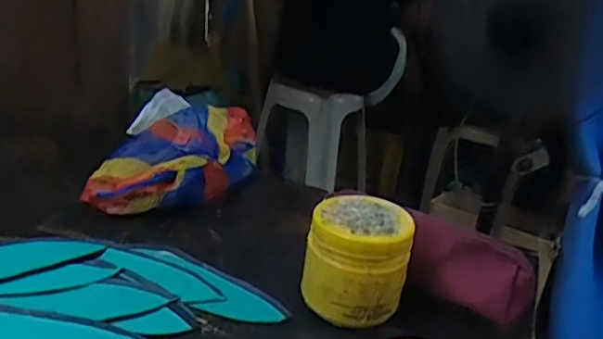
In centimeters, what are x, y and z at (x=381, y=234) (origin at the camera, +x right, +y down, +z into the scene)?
(7.0, 5.7, 53.6)

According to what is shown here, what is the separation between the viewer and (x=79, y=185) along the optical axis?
77.3cm

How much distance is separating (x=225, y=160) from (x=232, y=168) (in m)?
0.013

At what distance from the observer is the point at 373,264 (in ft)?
1.764

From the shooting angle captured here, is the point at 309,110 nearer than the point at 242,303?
No

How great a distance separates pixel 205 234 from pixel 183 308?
0.470 feet

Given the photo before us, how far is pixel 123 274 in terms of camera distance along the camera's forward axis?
1.984 ft

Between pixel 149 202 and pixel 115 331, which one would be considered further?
pixel 149 202

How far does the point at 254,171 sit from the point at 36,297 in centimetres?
34.0

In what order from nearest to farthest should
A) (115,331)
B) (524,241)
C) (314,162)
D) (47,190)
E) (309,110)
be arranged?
(115,331) < (47,190) < (524,241) < (309,110) < (314,162)

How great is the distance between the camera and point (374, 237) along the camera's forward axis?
1.735ft

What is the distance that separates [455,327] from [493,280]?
58mm

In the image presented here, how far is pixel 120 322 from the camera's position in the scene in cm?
54.6

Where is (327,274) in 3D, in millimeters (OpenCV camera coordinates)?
(23, 96, 559)

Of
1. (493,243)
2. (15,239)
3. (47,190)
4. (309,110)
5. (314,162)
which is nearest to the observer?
(493,243)

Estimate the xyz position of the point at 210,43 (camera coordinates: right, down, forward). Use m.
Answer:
(-0.422, -0.581, 2.850)

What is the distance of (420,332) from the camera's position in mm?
572

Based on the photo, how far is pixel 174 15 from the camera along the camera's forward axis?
280.5 cm

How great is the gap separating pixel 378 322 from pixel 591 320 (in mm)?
1172

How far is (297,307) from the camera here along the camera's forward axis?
1.941ft

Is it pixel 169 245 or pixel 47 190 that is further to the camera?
pixel 47 190

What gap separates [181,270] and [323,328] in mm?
157

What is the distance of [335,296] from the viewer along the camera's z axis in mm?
562
